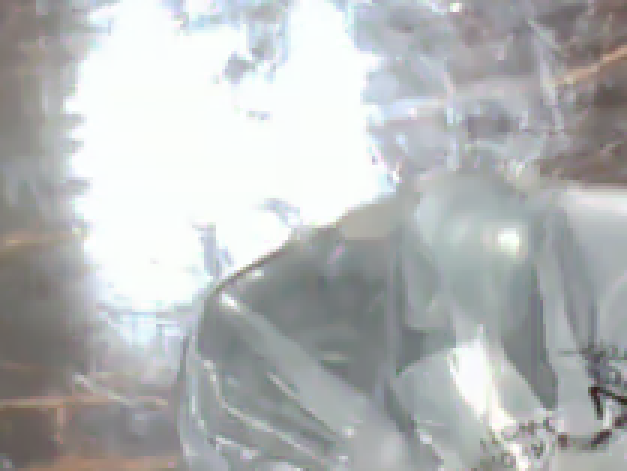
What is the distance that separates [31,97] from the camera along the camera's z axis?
0.312m

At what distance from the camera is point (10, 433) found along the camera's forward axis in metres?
0.310

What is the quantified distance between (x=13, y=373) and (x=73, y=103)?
2.51 inches

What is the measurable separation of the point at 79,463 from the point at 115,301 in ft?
0.126

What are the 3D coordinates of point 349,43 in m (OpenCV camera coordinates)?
(0.008, -0.044, 0.313)

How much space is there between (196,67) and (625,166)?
101mm

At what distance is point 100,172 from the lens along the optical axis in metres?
0.312

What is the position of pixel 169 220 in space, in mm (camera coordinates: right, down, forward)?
(-33, -3, 312)

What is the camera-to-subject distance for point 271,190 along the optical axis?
31.2 cm

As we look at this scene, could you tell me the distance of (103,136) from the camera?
31.2cm

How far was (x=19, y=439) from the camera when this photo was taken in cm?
31.0

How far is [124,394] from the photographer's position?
1.019 feet

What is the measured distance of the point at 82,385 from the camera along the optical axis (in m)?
0.311

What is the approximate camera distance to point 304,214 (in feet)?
1.023

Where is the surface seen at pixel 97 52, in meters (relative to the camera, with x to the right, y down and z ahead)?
(-0.050, -0.042, 0.313)

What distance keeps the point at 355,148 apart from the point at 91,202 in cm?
6.2
